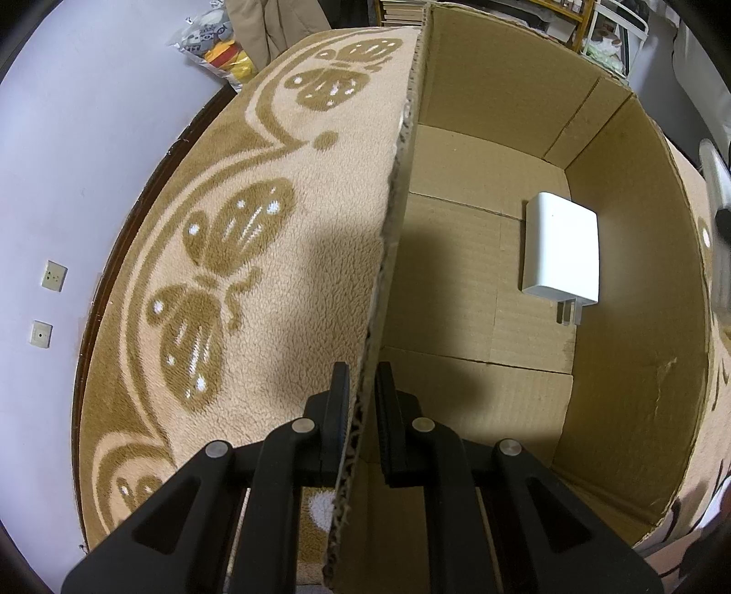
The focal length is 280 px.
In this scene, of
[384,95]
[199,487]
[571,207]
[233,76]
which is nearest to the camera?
[199,487]

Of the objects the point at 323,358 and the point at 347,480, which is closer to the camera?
the point at 347,480

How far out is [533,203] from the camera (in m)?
0.150

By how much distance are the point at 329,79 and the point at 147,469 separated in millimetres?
439

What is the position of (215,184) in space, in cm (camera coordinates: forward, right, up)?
(22.5, -13.7, 10.7)

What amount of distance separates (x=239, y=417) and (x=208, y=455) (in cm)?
11.8

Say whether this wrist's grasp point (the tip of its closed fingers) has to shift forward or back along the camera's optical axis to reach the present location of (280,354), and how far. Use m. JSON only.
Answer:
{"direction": "forward", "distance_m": 0.041}

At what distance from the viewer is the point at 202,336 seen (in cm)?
18.5

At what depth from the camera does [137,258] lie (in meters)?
0.223

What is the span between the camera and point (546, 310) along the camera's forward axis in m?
0.154

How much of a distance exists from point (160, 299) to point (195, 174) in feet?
0.444

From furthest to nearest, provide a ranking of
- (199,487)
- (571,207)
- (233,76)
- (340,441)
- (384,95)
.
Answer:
(233,76), (384,95), (571,207), (340,441), (199,487)

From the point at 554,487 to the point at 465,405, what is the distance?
0.102 metres

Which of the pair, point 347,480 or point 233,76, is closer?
point 347,480

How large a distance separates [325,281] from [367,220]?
50 mm

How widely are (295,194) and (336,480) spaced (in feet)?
0.635

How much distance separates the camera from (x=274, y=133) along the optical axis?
9.09 inches

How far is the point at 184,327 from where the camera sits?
0.626 feet

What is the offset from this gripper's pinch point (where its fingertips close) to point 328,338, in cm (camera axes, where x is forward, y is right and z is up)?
(3.9, -2.0, 1.1)

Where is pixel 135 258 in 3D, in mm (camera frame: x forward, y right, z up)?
(223, -236, 42)

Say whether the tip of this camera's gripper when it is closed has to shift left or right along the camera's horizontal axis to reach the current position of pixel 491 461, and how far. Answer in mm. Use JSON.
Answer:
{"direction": "right", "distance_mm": 37}

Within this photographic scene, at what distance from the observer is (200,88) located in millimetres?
707

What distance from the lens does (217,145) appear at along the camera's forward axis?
24.5 cm

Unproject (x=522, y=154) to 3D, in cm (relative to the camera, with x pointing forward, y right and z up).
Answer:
(17.8, 12.9, 11.6)

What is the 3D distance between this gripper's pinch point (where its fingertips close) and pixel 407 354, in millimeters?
37

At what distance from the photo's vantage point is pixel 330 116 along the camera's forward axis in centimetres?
22.4

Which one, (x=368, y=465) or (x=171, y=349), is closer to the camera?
(x=368, y=465)
